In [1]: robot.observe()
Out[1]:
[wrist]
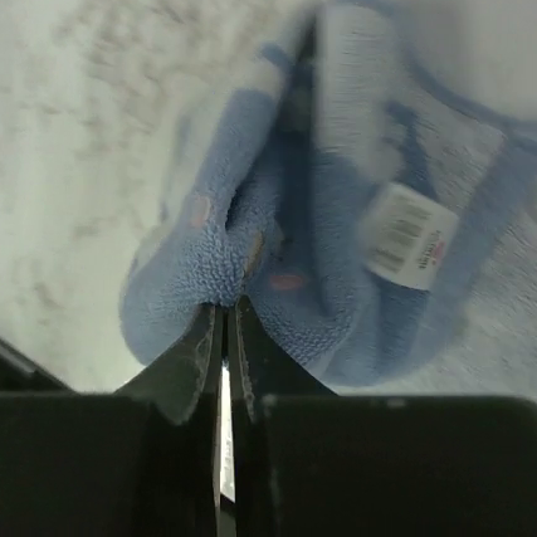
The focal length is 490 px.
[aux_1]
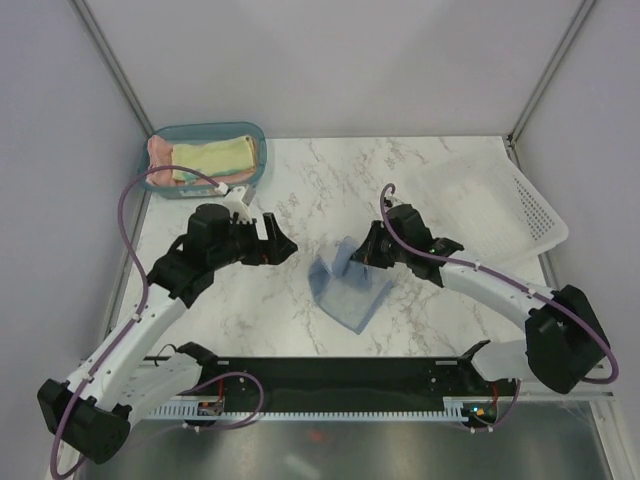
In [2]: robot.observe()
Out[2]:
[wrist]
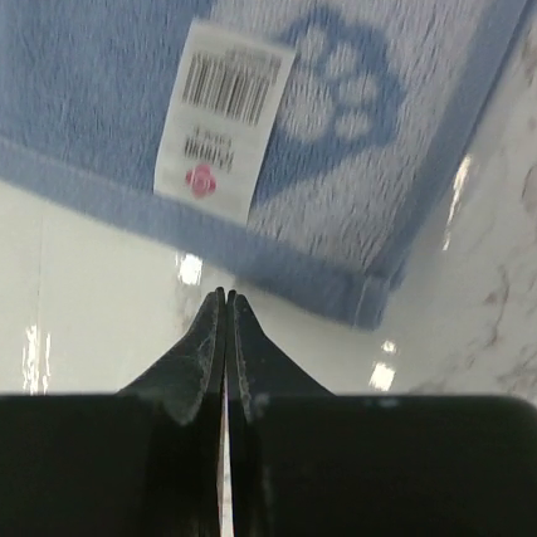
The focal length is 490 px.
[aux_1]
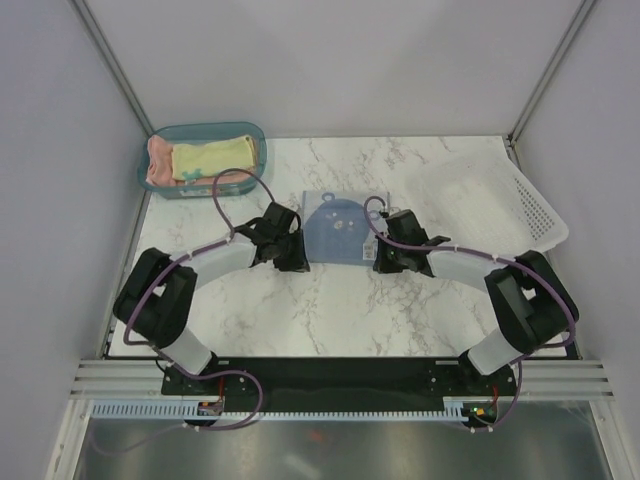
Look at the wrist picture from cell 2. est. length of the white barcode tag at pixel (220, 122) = 5.0 cm
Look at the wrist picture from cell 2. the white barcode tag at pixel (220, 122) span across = 3.1 cm
